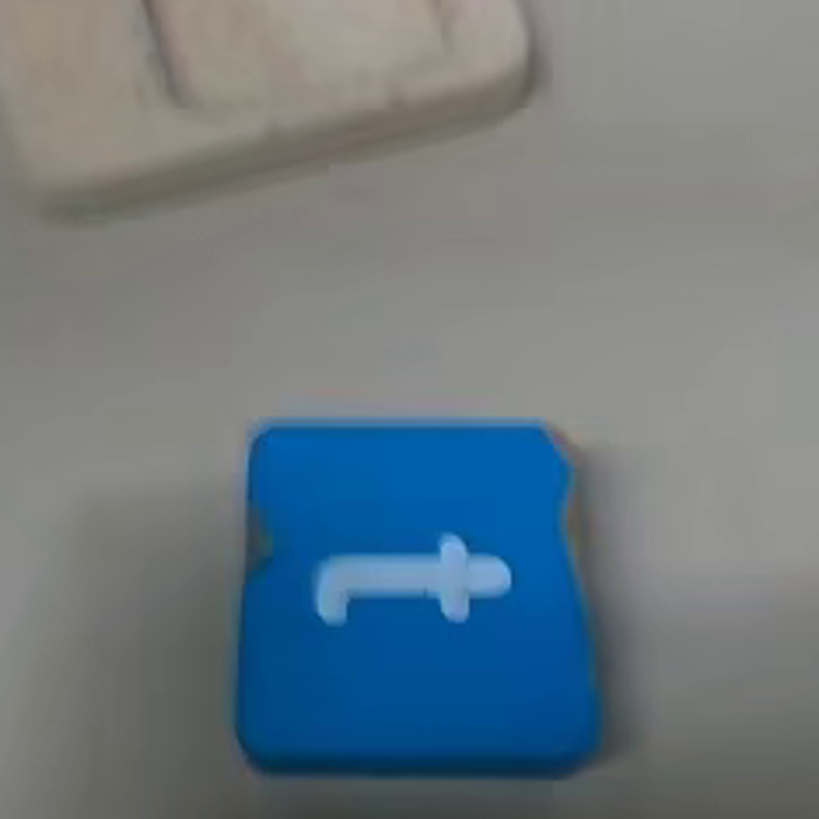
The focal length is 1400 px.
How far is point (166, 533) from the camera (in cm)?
12.5
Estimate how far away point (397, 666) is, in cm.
11.0
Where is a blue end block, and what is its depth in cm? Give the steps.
Position in the image: (411, 642)
Opposite edges: (416, 425), (416, 775)
Apparent span = 775 - 425 = 350 px
Real span ≈ 2.8 cm
Distance from the camera = focal length * real span / apparent span = 1400 * 2.8 / 350 = 11.2 cm
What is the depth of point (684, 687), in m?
0.118
